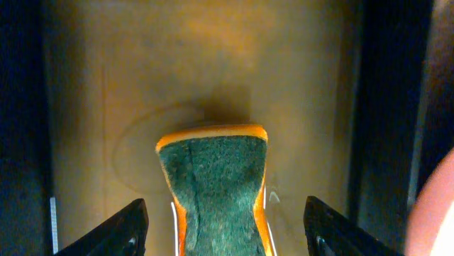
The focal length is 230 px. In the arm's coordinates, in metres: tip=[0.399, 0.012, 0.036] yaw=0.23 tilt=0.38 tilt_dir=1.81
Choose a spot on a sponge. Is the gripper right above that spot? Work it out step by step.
Sponge: pixel (211, 156)
Spot straight below the gripper: (225, 196)
Error right in the image ≈ -0.007 m
Error up in the image ≈ 0.019 m
Image right, in the arm's axes = (cos(yaw), sin(yaw)) = (cos(0.23), sin(0.23)) = (0.974, 0.228)
Image up, in the arm's axes = (-sin(yaw), cos(yaw)) = (-0.228, 0.974)
Move = error right × image right + error up × image up = -0.007 × (0.974, 0.228) + 0.019 × (-0.228, 0.974) = (-0.011, 0.017) m
Goal = tip + move = (0.399, 0.012) + (-0.011, 0.017) = (0.388, 0.029) m
Distance to move = √((-0.011)² + 0.017²) = 0.02025 m
Lined up (within 0.02 m)? 0.02025 ≥ 0.02, so no
